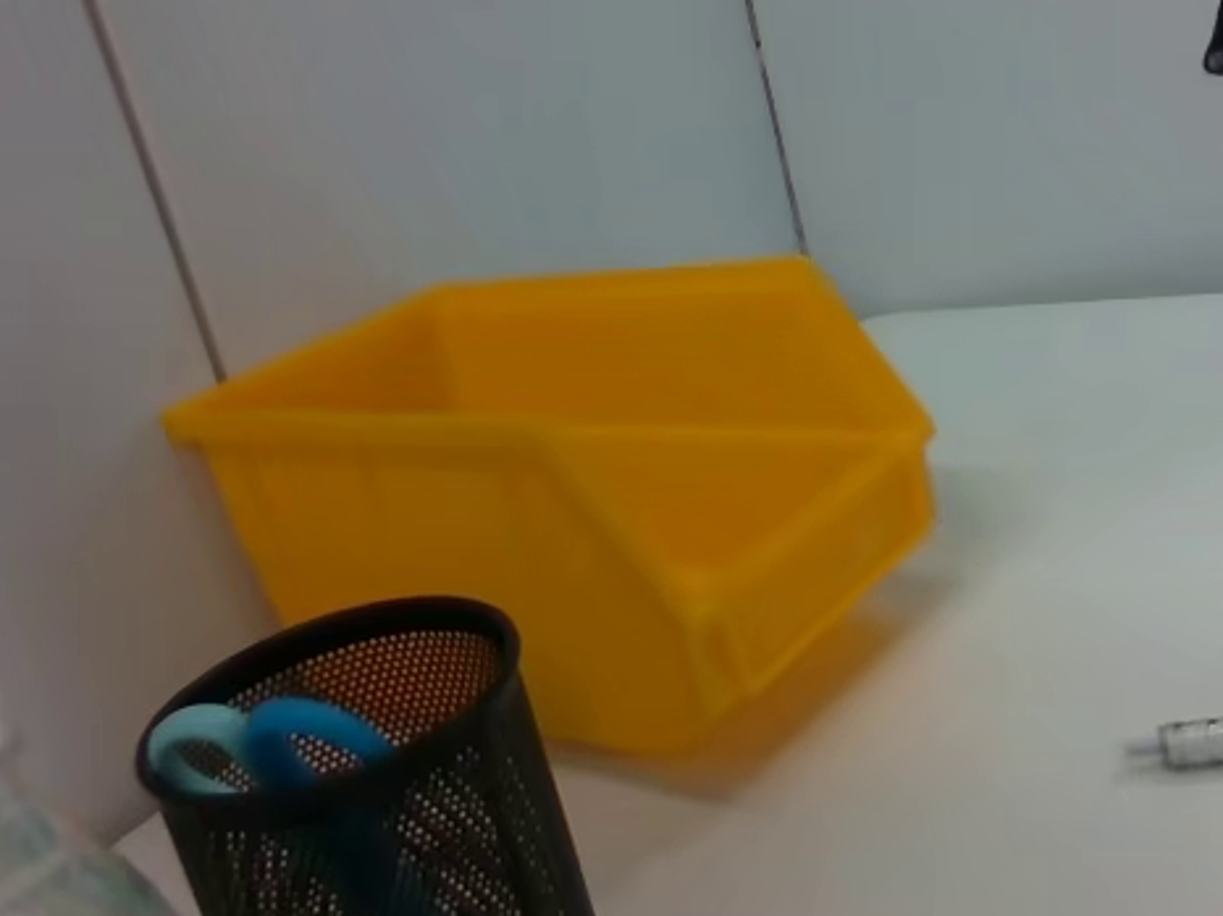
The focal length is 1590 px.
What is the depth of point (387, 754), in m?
0.31
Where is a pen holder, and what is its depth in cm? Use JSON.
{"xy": [397, 891], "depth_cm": 31.6}
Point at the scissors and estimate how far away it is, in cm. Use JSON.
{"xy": [358, 851], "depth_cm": 31.2}
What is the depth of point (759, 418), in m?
0.56
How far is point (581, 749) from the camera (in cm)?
51.3
